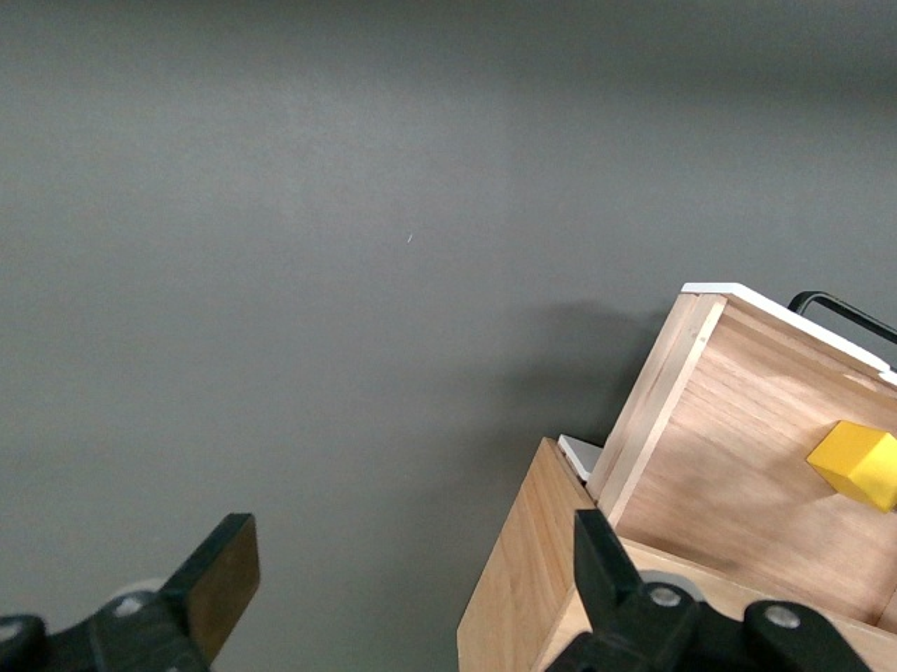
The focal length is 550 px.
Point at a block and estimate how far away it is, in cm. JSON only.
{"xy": [855, 458], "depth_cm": 44.0}
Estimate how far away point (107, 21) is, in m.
0.505
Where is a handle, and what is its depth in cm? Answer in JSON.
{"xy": [802, 301], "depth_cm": 43.6}
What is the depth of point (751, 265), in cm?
56.6
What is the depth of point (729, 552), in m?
0.492
